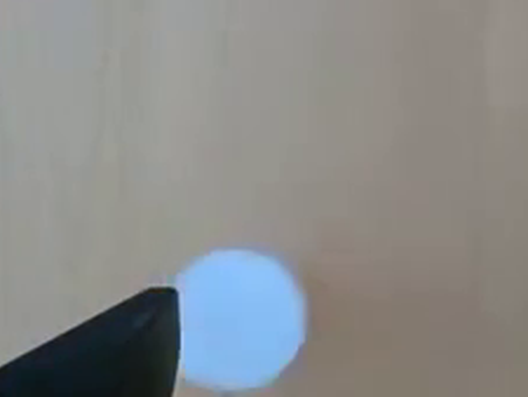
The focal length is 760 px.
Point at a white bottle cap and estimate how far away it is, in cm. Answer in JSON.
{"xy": [240, 320], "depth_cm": 13.8}
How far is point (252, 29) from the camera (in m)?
0.210
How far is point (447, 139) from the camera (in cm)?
20.5
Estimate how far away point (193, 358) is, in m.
0.138
